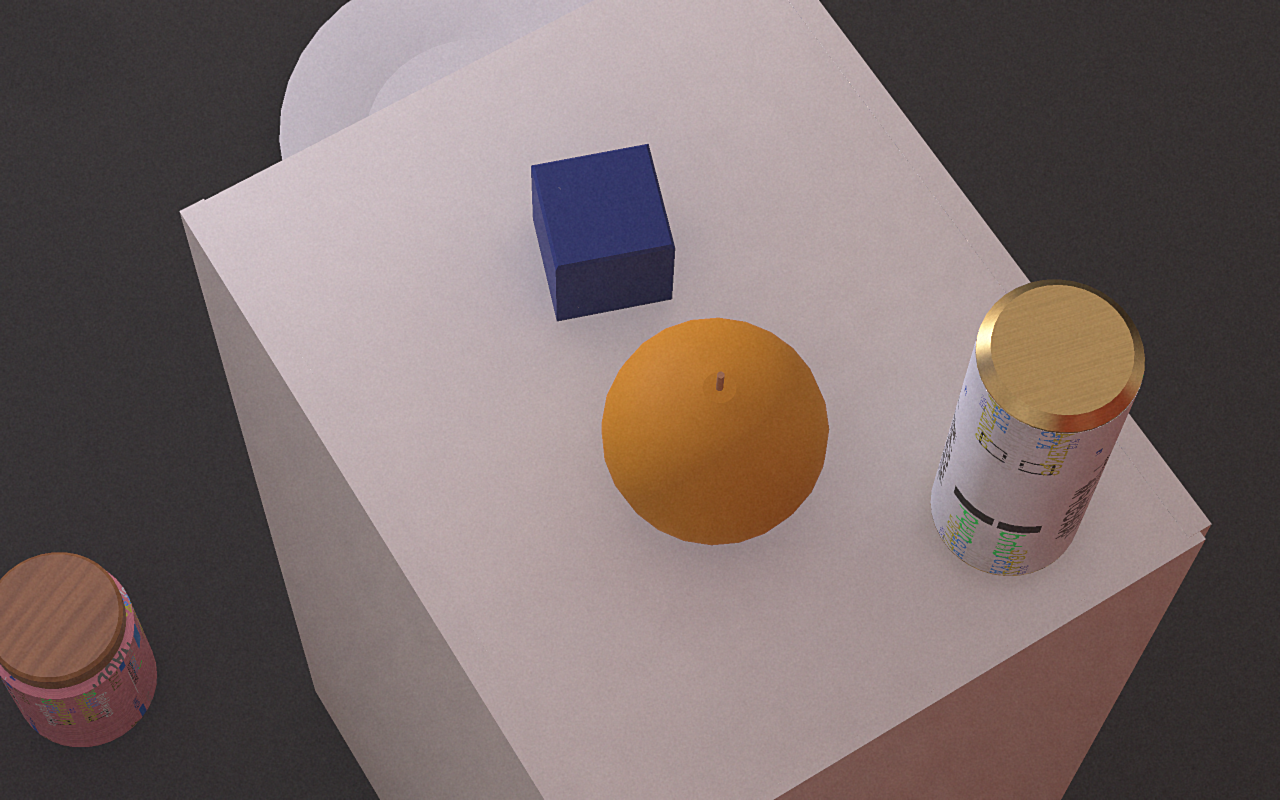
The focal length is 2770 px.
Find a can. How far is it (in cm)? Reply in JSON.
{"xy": [1035, 425], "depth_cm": 85.8}
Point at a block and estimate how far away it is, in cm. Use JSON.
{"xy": [603, 232], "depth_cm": 98.1}
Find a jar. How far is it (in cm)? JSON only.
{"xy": [73, 650], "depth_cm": 143.5}
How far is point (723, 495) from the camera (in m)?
0.926
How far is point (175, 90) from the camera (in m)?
1.701
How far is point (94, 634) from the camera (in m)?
1.439
